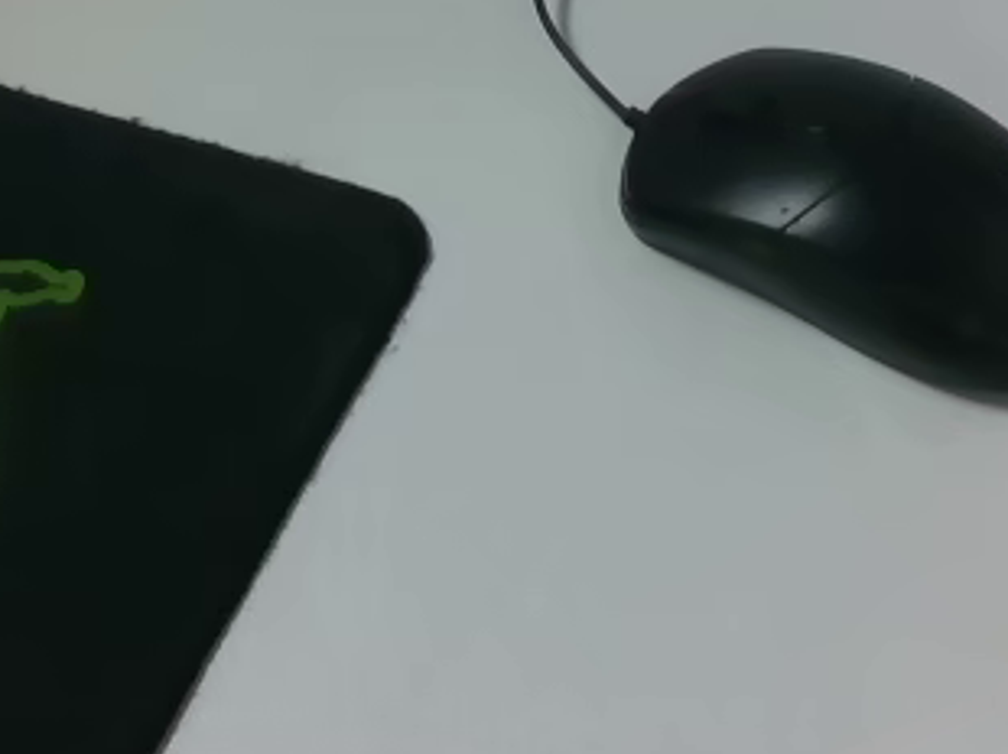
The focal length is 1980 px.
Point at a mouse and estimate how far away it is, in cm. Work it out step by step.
Position in the image: (821, 180)
Edges: (827, 330), (946, 92)
Apparent span = sqrt((946 - 827)^2 + (330 - 92)^2) = 266 px
Real span: about 5.9 cm
Distance = focal length * real span / apparent span = 1980 * 5.9 / 266 = 43.9 cm
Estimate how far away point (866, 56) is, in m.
0.484
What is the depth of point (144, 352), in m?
0.447
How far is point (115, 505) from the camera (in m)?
0.423
